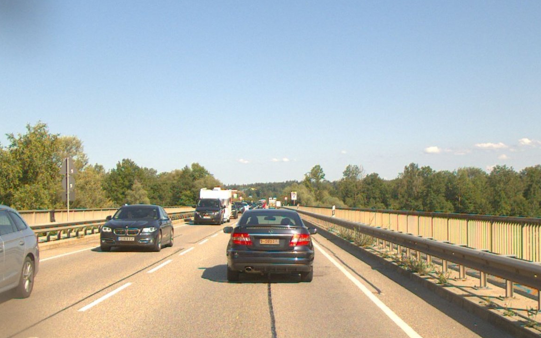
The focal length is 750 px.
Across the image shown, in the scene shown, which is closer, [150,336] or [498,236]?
[150,336]

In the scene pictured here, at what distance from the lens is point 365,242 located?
977 inches

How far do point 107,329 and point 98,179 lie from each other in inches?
1461

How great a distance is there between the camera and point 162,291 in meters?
13.7

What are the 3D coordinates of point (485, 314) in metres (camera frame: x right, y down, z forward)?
(2.87, 1.85, 9.97)

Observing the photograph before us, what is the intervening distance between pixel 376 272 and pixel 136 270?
572cm

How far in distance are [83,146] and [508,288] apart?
1540 inches

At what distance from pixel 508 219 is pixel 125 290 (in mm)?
7308

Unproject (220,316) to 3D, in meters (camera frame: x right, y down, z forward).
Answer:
(-0.71, 1.98, 10.59)

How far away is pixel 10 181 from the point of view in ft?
129

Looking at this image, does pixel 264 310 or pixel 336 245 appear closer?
pixel 264 310

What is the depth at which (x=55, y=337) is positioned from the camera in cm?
890

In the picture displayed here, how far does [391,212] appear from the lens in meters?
28.4

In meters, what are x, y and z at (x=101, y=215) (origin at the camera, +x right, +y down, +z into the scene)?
(-8.89, 2.33, 39.80)

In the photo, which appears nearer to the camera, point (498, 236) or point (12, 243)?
point (12, 243)

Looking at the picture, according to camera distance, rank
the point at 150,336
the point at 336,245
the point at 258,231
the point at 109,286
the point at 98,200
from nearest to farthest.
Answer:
the point at 150,336 < the point at 258,231 < the point at 109,286 < the point at 336,245 < the point at 98,200

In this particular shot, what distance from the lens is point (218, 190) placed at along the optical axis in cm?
6370

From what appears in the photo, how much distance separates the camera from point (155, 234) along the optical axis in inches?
940

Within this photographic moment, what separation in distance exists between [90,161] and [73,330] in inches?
1482

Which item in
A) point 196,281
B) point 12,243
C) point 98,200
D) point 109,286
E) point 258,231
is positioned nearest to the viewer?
point 12,243

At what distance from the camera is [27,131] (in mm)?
40224

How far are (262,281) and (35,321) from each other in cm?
513

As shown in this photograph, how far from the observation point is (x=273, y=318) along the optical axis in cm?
1039
